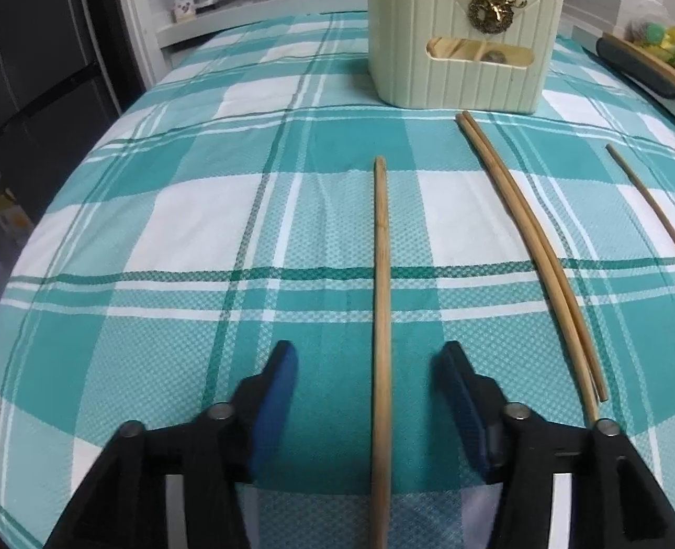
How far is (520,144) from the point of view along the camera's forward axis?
0.202 m

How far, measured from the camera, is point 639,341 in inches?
4.21

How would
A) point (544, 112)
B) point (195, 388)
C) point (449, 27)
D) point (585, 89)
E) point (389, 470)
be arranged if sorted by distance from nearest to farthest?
point (389, 470), point (195, 388), point (449, 27), point (544, 112), point (585, 89)

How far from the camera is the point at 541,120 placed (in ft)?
0.750

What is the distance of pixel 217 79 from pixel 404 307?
0.370 meters

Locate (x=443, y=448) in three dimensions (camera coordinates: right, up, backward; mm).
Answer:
(37, -63, -100)

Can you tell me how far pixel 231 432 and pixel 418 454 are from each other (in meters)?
0.066

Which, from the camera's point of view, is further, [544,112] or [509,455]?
[544,112]

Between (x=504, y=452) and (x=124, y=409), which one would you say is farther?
(x=124, y=409)

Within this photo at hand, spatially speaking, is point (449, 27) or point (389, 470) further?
point (449, 27)

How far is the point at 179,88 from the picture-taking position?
340 mm

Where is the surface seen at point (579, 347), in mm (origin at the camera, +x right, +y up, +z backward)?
(102, -32, -107)

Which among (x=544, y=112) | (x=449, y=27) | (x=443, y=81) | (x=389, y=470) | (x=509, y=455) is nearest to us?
(x=509, y=455)

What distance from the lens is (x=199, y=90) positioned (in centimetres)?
31.6

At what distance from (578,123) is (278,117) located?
0.946 feet

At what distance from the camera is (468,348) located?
0.399 feet

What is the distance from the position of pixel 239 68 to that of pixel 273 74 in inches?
2.95

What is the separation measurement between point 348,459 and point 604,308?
0.140m

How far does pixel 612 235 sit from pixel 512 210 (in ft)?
0.249

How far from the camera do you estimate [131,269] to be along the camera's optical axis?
0.533 feet

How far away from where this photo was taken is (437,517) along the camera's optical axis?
8.4 centimetres

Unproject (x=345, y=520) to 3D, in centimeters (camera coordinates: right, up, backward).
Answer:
(0.0, -8.5, -8.8)

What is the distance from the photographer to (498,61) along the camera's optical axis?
0.196 m
